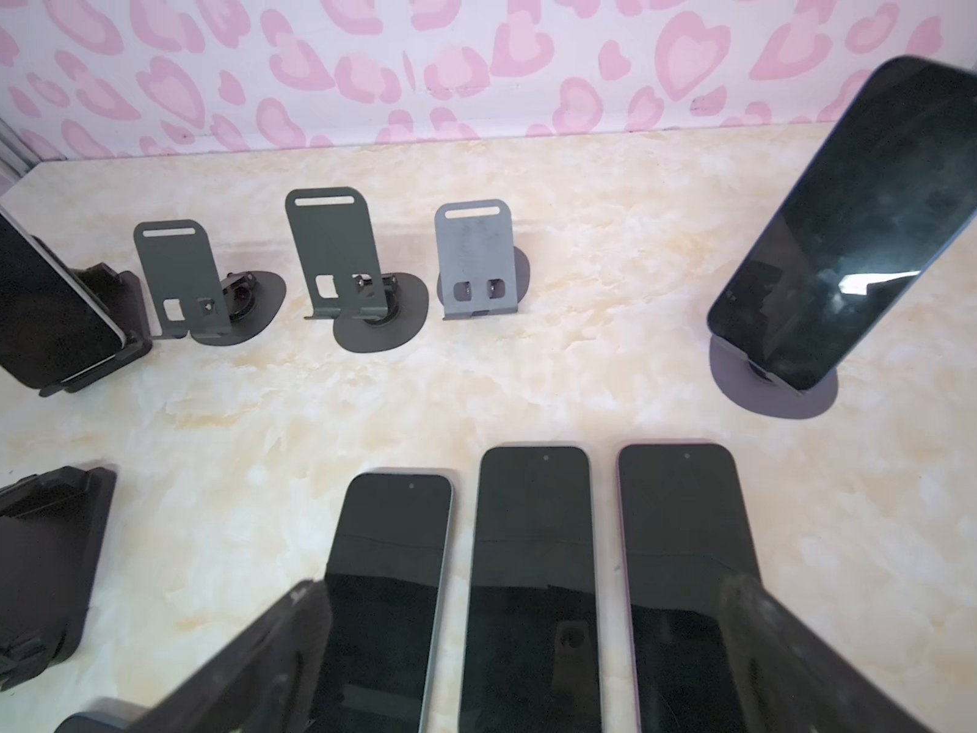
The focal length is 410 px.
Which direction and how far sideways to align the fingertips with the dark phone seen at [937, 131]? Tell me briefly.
Looks like 19.0 cm to the right.

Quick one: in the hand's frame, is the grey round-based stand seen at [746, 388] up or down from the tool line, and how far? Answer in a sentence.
Shift 5.2 cm down.

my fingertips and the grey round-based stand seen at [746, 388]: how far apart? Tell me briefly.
Estimated at 24.9 cm.

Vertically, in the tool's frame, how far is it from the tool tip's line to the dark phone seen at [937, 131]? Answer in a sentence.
Jog 9.4 cm up.

